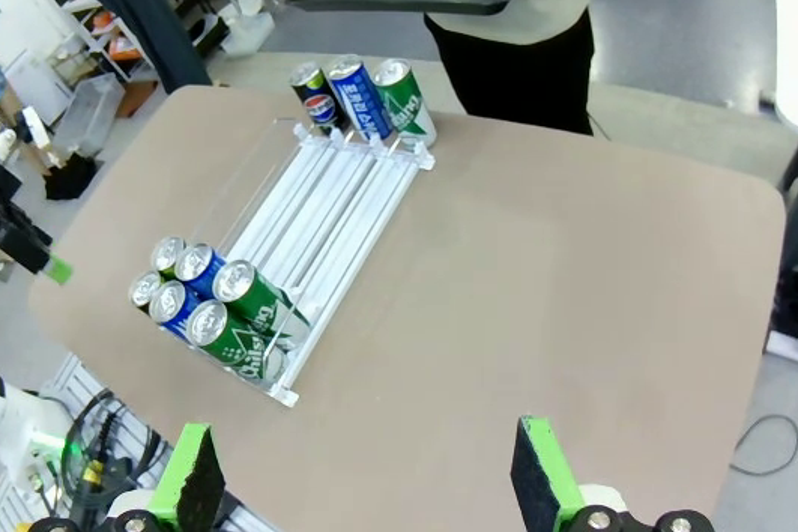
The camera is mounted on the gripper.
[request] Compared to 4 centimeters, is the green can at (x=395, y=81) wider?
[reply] yep
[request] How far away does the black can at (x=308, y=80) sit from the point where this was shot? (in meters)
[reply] about 0.760 meters
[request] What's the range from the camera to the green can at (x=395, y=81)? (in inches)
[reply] about 26.1 inches
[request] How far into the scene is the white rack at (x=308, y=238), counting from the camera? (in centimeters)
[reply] about 74.5 centimeters
